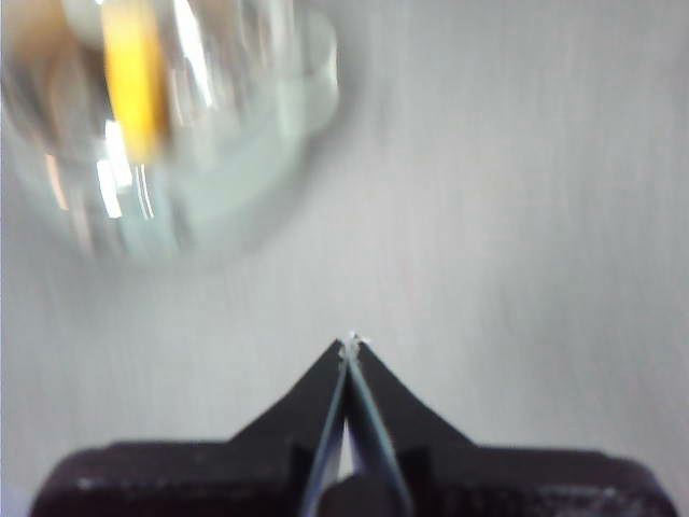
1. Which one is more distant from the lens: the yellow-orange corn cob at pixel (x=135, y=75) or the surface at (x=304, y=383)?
The yellow-orange corn cob at pixel (x=135, y=75).
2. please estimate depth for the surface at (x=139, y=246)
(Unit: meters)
0.386 meters.
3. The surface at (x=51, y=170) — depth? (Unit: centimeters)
32.7 centimeters.
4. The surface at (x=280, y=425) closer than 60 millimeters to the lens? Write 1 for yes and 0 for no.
0
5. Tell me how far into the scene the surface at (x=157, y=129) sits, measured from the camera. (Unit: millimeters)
412 millimeters.
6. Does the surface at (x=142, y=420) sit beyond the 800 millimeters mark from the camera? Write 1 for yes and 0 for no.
0
